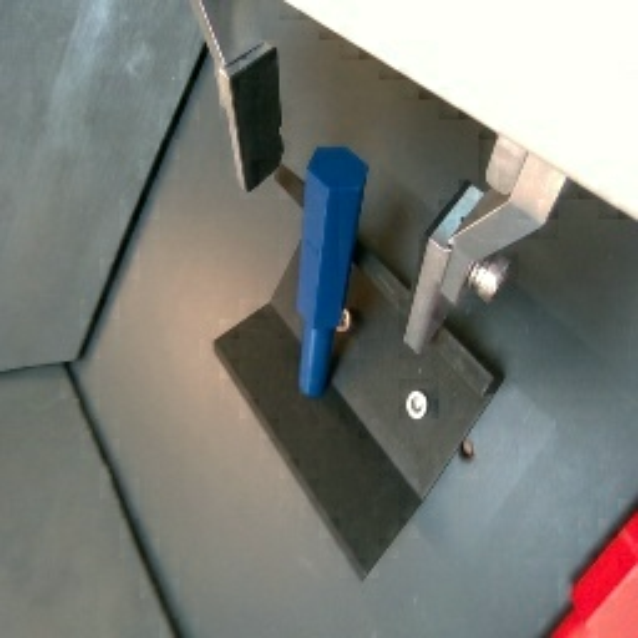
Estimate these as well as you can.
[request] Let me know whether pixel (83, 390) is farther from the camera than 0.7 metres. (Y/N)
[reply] N
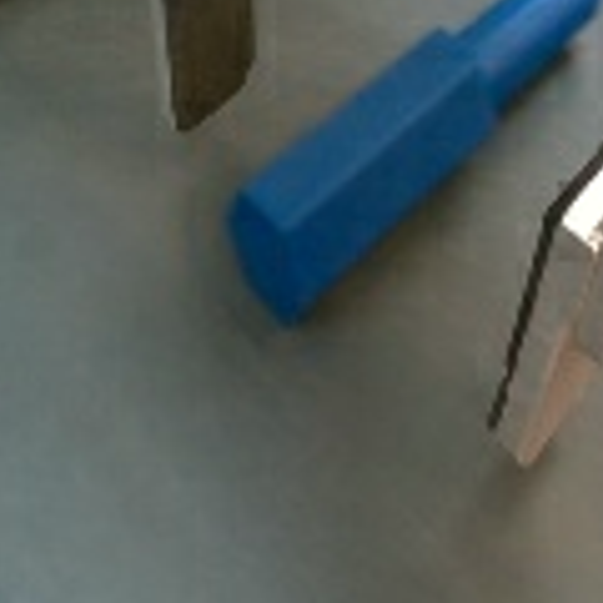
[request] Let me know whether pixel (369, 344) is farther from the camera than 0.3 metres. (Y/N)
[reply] N
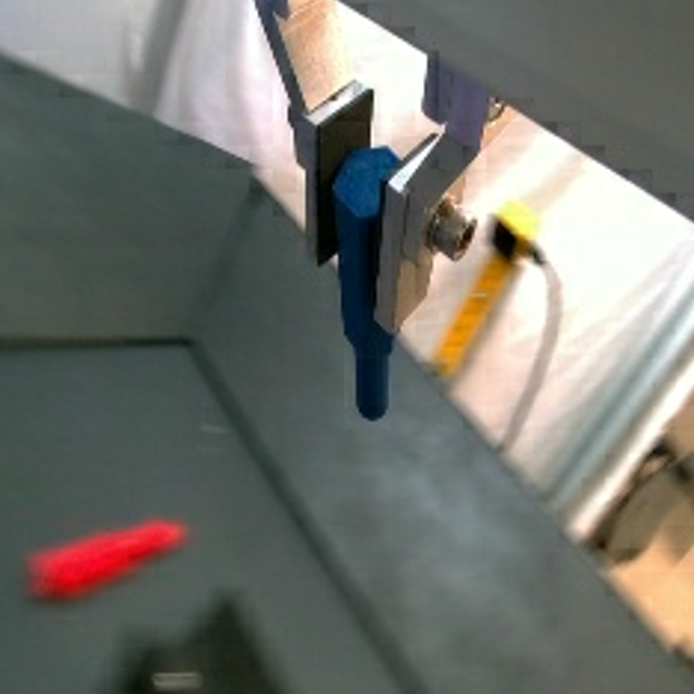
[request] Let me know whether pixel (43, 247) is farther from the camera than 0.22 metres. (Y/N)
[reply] Y
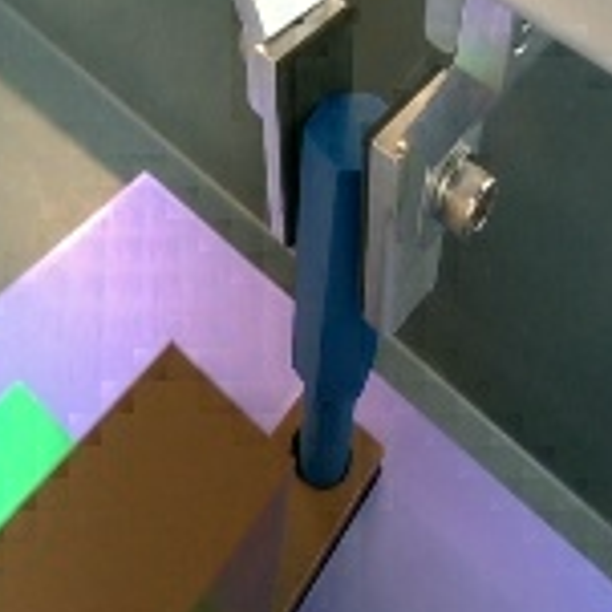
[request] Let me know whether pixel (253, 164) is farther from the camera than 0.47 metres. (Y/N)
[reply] N
